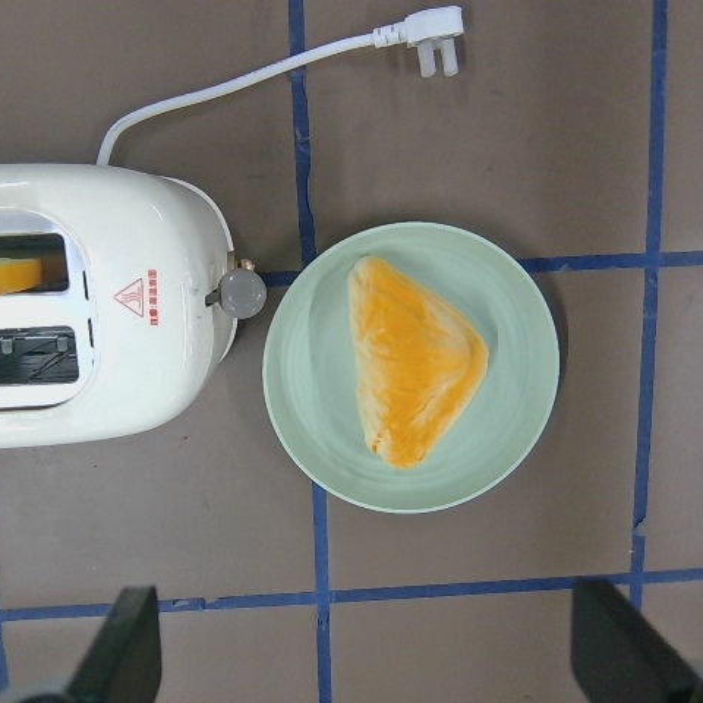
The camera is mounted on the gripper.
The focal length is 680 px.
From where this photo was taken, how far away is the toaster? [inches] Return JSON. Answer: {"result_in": 12.3}
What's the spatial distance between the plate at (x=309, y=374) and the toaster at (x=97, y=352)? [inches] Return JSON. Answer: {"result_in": 7.4}
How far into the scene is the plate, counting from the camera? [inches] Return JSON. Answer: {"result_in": 18.6}
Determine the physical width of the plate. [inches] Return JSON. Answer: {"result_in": 7.9}
